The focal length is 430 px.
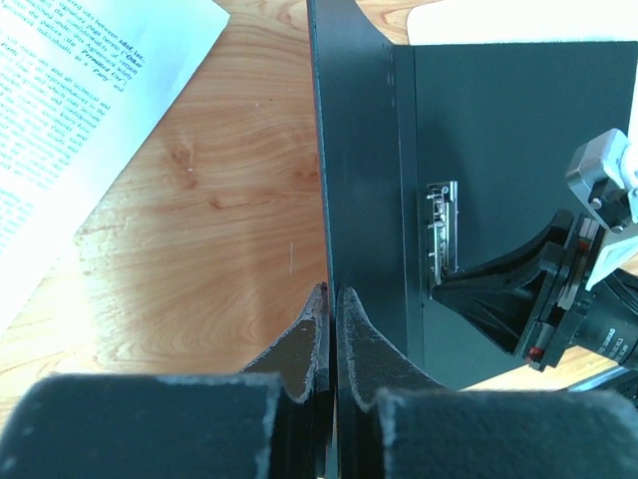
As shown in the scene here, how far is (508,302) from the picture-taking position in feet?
0.982

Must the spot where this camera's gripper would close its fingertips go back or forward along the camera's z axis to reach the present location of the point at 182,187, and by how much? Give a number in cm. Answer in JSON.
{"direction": "forward", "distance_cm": 12.4}

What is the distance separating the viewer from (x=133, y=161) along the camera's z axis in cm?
25.9

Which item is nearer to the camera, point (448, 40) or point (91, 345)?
point (91, 345)

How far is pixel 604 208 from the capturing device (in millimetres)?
223

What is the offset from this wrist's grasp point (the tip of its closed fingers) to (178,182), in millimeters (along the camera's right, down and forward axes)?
(-92, -54, 122)

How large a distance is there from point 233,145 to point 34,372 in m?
0.183

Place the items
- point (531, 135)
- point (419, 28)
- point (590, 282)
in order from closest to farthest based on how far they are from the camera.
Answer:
point (590, 282) → point (419, 28) → point (531, 135)

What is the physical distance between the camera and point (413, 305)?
14.22 inches

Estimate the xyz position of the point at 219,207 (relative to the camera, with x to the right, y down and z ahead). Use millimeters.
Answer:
(-64, -21, 285)

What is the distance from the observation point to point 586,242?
255 millimetres

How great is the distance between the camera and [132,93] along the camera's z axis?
252 mm

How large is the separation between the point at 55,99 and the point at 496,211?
337 mm

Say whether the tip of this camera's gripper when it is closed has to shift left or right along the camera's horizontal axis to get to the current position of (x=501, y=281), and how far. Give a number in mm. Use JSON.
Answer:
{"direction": "right", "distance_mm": 128}

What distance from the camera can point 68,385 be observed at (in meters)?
0.035

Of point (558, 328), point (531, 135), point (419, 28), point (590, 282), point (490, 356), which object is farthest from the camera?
point (490, 356)

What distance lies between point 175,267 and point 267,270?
0.201 feet

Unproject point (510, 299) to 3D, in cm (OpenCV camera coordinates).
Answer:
(13.6, 4.3, 29.7)

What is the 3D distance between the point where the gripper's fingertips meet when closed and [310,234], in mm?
165

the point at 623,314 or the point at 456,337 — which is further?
the point at 456,337

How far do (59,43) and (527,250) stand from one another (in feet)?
1.036

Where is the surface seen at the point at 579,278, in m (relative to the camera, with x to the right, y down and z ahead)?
(0.153, 0.023, 0.244)

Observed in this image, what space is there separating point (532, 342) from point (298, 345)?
0.832ft

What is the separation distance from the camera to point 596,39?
381mm

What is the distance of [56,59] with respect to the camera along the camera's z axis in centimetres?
23.4

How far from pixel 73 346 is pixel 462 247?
11.83 inches

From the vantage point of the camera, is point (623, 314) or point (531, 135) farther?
point (531, 135)
